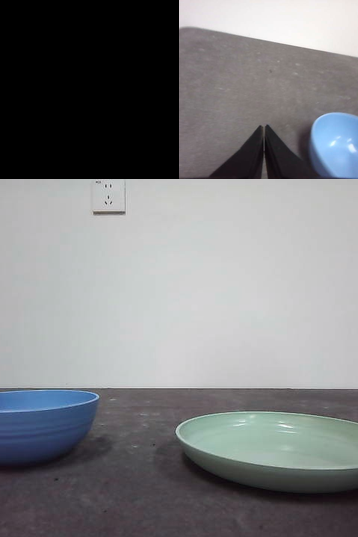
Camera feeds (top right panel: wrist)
For the hand to aim right at the blue bowl at 346,146, up or down according to its camera? Reply in plain English.
Go down.

Given the gripper's current pointing direction, how far ahead of the fingertips is the blue bowl at 346,146? Reply in plain English.
About 124 mm.

left/right distance from the fingertips to the blue bowl at 346,146
Reply in plain English.
For the blue bowl at 346,146: 134 mm to the right.

